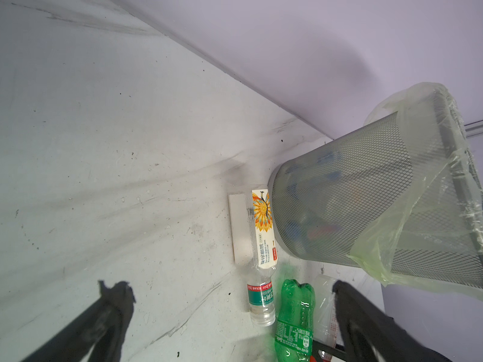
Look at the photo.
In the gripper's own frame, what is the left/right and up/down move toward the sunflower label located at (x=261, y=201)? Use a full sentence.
To line the gripper up with the sunflower label located at (x=261, y=201) in its own frame, it should move 1.6 inches right and 3.6 inches down.

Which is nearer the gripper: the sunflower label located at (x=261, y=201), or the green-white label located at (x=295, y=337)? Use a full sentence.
Of the sunflower label located at (x=261, y=201) and the green-white label located at (x=295, y=337), the one closer to the gripper's fingertips is the sunflower label.

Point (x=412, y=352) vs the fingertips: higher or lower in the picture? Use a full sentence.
In the picture, point (x=412, y=352) appears lower than the fingertips.

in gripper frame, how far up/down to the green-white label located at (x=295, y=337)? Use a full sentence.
In the gripper frame, the vertical correction needed to align with the green-white label located at (x=295, y=337) is 11.0 inches down.

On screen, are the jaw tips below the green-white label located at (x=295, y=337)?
No.

